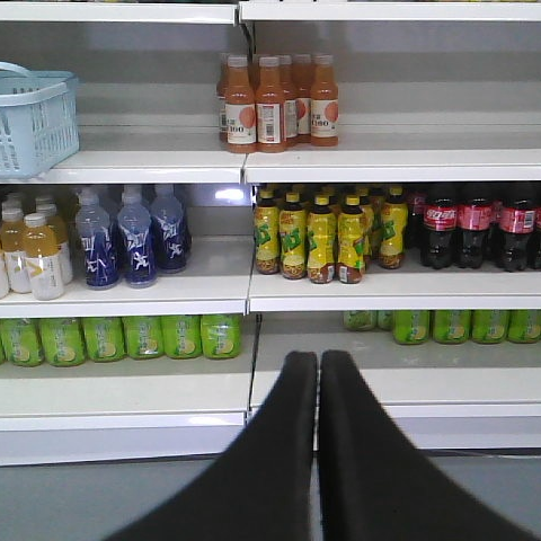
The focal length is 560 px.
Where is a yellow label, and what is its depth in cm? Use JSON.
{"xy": [393, 214], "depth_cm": 132.3}
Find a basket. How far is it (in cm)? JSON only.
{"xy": [18, 123], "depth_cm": 98.1}
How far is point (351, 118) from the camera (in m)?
1.448
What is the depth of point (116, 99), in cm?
140.3
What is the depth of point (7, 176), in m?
1.027
